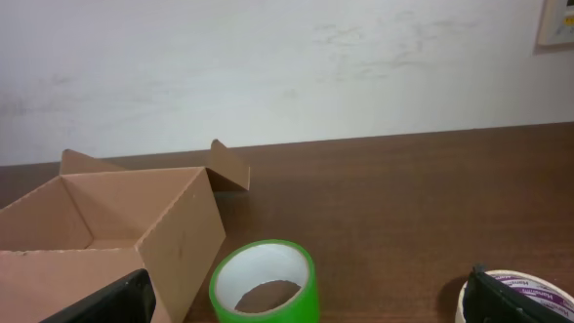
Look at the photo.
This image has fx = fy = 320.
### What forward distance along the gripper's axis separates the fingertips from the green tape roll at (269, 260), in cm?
17.0 centimeters.

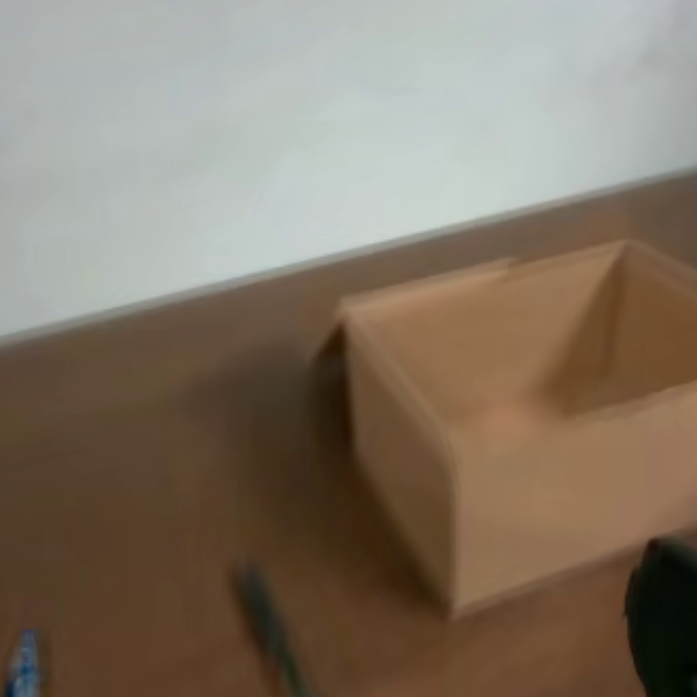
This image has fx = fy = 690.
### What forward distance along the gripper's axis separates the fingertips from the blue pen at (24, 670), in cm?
15.4 centimeters.

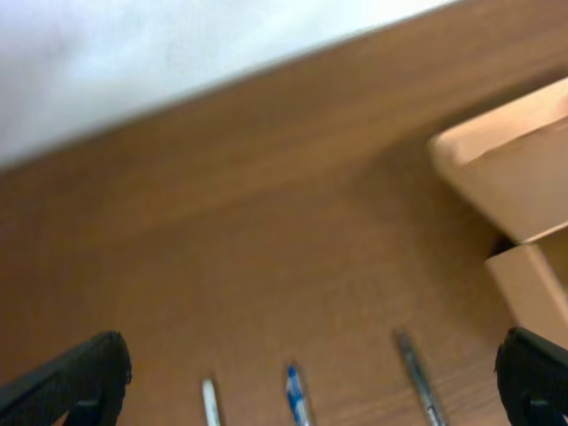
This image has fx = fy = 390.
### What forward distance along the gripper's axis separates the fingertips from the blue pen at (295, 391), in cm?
19.0 centimeters.

